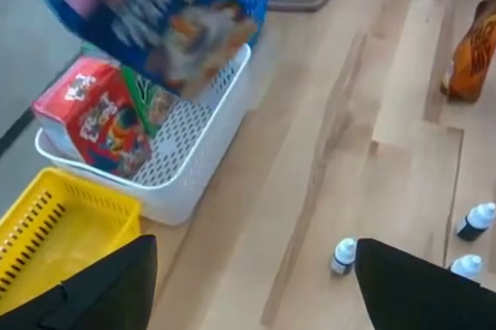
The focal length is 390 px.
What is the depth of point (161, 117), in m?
0.446
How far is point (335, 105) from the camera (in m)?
0.447
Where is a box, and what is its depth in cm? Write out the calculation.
Position in the image: (87, 115)
Edges: (67, 155), (128, 92)
Size in pixels = sqrt((128 - 67)**2 + (155 - 92)**2) = 88 px
Real size ~ 7.9 cm
Distance from the camera = focal length * real size / size in pixels = 390 * 7.9 / 88 = 35.0 cm
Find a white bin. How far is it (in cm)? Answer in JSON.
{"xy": [216, 117], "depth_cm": 35.1}
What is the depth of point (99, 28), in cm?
19.7
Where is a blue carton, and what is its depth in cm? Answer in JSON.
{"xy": [161, 15], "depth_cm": 21.6}
